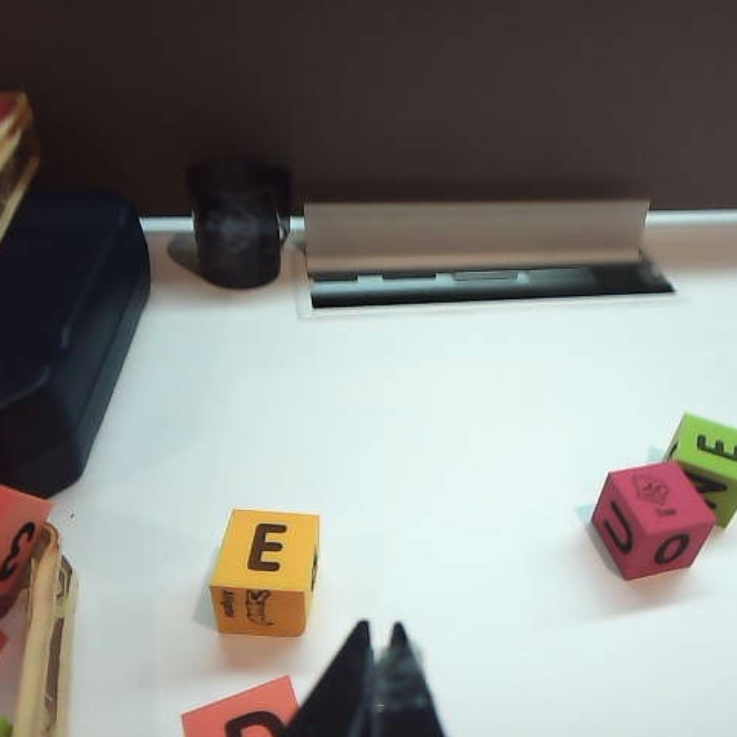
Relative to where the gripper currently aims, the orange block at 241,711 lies 8.5 centimetres to the left and 21.2 centimetres down.
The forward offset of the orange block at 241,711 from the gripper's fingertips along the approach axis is 13.9 centimetres.
